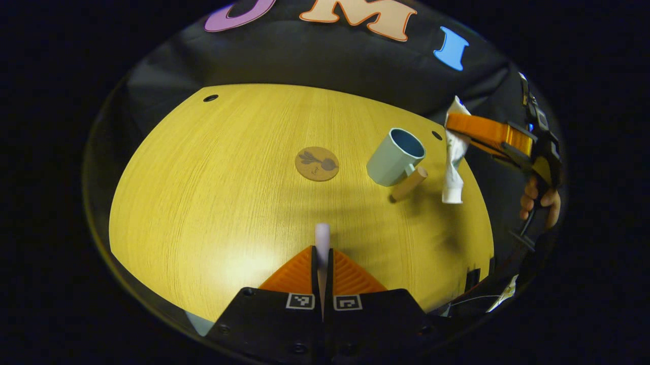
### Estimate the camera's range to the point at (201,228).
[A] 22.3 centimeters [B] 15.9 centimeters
B

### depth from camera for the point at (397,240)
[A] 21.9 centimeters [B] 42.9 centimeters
A

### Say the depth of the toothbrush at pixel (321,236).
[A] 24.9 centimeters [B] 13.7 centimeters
B

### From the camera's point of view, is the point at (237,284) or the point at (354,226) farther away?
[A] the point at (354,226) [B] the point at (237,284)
A

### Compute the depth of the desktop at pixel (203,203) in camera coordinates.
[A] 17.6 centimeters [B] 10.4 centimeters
A

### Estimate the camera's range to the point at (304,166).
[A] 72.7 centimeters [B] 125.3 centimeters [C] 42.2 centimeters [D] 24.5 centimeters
D

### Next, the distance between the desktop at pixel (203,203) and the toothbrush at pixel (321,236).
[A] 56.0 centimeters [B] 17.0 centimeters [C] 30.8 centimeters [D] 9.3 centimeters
B

